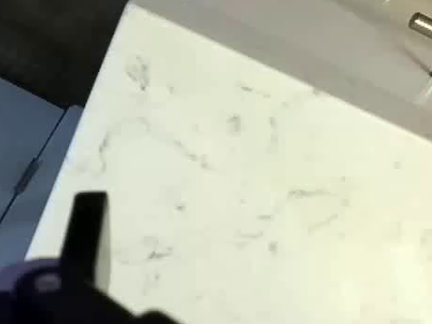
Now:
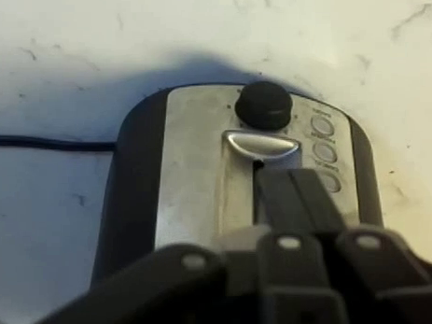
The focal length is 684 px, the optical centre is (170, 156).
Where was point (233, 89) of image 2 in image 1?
out of view
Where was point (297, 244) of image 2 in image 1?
on the gripper
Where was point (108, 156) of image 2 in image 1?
out of view
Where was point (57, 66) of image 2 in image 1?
out of view
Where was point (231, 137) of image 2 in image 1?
out of view
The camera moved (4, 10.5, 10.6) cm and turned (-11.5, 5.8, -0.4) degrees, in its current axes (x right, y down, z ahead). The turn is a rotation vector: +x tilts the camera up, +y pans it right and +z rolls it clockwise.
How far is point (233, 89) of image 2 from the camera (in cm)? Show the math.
Match in image 1: out of view, so can't triangulate
Depth by eye ≈ 36.8 cm
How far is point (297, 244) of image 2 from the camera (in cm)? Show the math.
Match in image 1: it moves with the camera, so can't triangulate
Depth by eye ≈ 12.7 cm
